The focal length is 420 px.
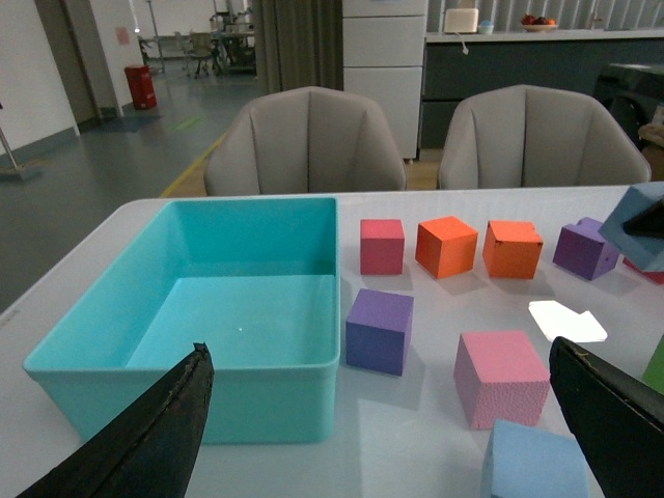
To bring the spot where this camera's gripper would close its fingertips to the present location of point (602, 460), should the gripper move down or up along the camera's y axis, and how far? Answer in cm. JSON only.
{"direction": "down", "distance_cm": 2.0}

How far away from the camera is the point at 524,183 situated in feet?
3.393

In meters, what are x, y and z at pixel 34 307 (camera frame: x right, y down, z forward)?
(-0.395, 0.070, 0.545)

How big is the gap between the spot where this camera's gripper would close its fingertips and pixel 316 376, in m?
0.212

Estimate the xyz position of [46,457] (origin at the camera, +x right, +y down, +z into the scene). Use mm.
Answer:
(-248, 175, 355)

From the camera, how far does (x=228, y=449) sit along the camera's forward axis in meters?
0.355

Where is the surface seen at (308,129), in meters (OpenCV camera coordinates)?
(-0.060, -0.319, 1.049)

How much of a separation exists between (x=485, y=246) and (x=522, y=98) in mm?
616

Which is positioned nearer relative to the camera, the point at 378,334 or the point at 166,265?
the point at 378,334

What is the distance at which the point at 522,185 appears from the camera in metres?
1.039

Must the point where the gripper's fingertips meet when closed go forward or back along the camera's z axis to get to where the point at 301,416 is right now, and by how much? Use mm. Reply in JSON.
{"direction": "forward", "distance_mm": 230}

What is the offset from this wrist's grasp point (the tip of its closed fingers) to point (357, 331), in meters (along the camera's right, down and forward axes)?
(0.016, 0.053, 0.302)

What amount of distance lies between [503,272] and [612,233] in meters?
0.163

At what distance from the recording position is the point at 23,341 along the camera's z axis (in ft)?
1.596

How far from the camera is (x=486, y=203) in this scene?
0.794 m

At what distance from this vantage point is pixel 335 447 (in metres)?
0.356

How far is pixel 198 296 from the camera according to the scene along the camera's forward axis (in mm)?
548

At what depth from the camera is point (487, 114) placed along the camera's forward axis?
1005mm

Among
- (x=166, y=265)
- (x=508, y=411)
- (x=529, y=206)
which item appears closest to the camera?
(x=508, y=411)

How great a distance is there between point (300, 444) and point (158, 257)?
30.2 centimetres

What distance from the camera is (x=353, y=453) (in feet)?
1.148

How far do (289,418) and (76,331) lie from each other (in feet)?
0.671

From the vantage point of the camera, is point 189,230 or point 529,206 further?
point 529,206

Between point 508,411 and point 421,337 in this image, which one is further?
point 421,337

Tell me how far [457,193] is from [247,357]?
572mm

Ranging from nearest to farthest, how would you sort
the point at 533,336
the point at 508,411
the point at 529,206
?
1. the point at 508,411
2. the point at 533,336
3. the point at 529,206

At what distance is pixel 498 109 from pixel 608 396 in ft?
3.486
